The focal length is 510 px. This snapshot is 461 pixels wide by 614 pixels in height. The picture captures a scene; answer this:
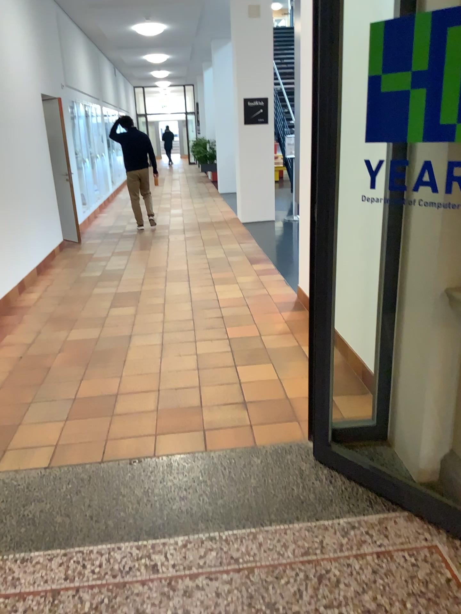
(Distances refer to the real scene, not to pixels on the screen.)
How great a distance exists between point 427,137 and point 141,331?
114 inches

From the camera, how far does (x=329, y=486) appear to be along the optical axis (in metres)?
2.23

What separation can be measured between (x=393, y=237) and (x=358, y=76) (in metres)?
1.18

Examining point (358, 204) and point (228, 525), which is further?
point (358, 204)

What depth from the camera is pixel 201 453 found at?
2504mm

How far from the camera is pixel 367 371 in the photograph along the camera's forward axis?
3217 millimetres

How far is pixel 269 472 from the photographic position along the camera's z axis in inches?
92.1

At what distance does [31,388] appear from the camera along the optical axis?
324 centimetres

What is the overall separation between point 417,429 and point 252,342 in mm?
1741

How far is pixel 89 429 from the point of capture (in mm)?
2742

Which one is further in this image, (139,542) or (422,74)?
(139,542)

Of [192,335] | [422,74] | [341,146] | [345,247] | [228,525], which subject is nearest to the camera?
[422,74]

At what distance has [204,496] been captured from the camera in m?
2.20

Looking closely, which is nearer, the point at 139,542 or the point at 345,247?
the point at 139,542

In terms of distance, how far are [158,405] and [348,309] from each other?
138 centimetres

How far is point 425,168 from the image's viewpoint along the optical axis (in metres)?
1.69

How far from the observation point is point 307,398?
239 cm

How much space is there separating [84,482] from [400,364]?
1.54 m

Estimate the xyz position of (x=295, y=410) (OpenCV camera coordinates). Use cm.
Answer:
(37, 61, 285)

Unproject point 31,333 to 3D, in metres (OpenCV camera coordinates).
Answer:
(-1.62, 0.27, 4.19)

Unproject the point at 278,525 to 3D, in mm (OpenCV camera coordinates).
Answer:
(194, 890, 2021)

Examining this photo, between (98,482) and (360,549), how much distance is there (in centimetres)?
116

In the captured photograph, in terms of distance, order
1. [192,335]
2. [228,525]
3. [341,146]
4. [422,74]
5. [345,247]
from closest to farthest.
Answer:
1. [422,74]
2. [228,525]
3. [341,146]
4. [345,247]
5. [192,335]
